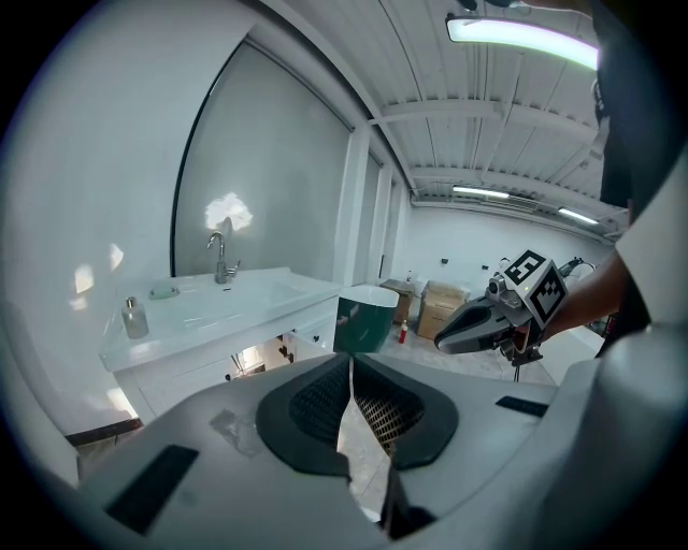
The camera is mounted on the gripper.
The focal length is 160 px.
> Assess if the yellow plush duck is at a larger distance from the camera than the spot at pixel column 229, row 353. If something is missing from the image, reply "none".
none
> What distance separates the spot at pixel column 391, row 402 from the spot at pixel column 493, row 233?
approximately 4.67 m
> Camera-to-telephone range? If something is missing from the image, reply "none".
none
